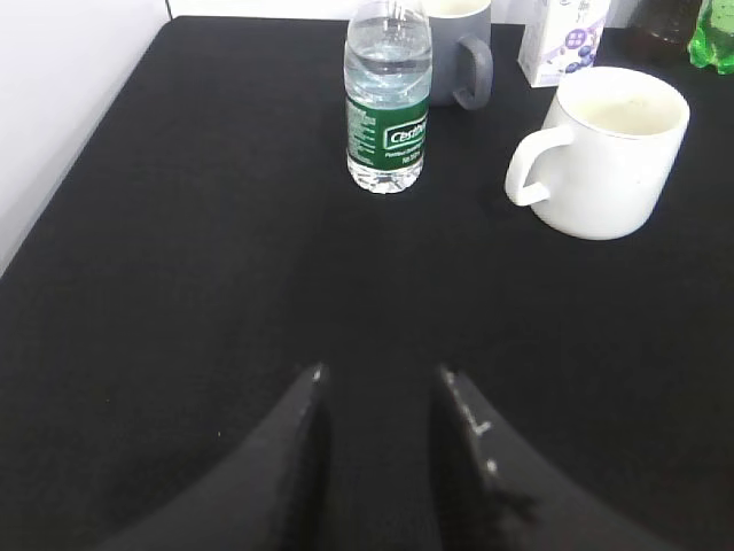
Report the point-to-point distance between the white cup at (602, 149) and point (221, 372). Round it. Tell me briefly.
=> Estimated: 0.27 metres.
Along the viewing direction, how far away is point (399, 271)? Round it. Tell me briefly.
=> It's roughly 0.37 metres from the lens.
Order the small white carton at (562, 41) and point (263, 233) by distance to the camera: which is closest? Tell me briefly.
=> Point (263, 233) is closest.
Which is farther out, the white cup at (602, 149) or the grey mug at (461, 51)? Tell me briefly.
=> That's the grey mug.
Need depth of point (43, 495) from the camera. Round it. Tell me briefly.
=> The camera is 0.27 metres from point (43, 495).
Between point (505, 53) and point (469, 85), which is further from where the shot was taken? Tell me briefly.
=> Point (505, 53) is farther.
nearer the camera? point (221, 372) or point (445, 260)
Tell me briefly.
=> Pretty sure it's point (221, 372).
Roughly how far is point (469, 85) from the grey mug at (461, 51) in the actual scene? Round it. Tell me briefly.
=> Roughly 0.03 metres.
